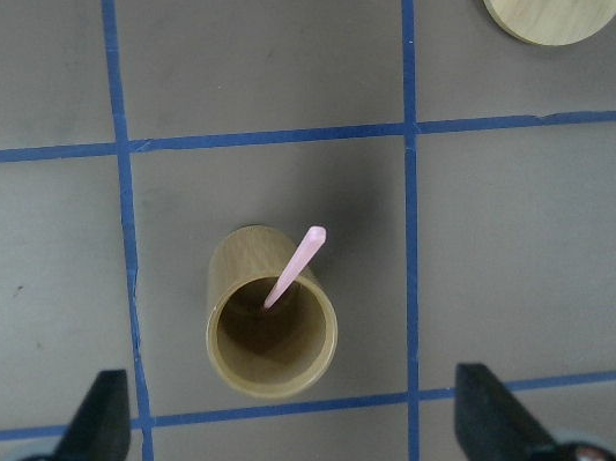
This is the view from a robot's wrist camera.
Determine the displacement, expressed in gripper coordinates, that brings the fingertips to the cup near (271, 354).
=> 3 millimeters to the right, then 88 millimeters down, then 214 millimeters forward
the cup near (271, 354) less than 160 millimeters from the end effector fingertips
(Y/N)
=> N
